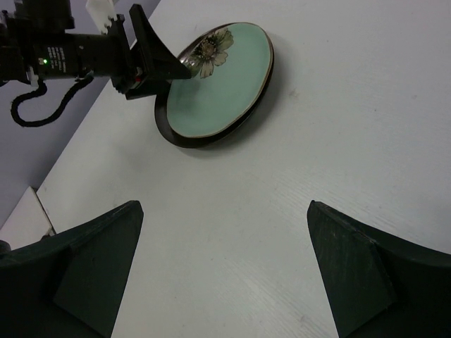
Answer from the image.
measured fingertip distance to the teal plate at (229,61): 34 cm
